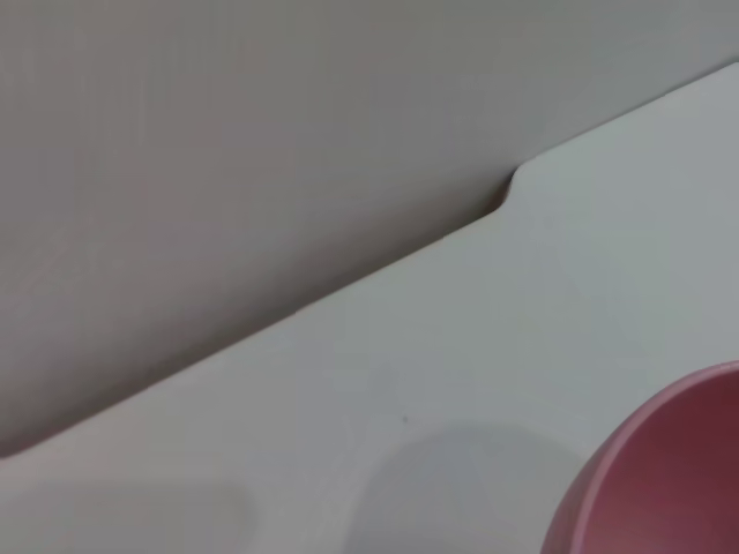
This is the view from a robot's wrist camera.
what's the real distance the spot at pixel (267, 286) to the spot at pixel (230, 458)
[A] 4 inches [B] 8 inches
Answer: A
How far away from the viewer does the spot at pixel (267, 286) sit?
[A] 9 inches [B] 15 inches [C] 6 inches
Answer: B
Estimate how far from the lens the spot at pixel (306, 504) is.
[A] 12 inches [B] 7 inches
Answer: A
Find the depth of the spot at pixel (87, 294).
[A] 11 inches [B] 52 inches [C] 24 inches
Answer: A
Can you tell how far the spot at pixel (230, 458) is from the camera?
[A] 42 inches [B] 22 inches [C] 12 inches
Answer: C
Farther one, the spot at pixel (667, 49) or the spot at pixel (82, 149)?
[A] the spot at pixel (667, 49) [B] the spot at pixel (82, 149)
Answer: A
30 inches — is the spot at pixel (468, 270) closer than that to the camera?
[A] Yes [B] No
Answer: A
